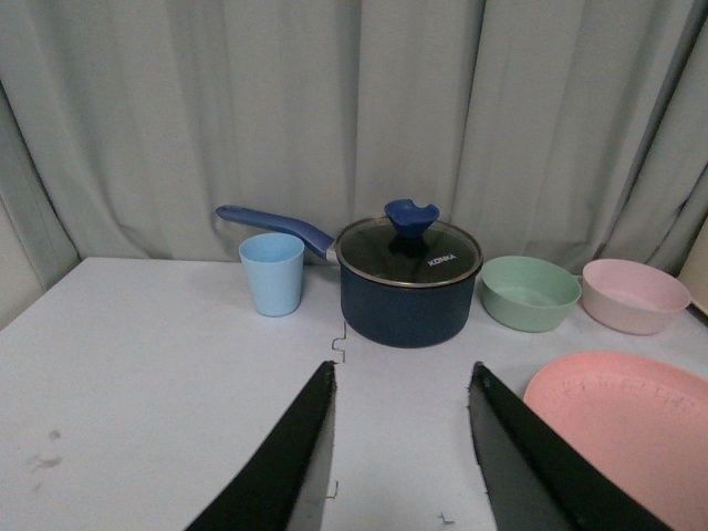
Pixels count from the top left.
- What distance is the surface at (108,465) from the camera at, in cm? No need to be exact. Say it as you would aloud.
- Thirty-seven centimetres
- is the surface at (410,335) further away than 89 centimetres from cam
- No
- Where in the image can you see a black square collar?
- Black square collar not visible
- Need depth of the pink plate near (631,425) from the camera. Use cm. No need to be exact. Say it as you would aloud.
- Forty centimetres
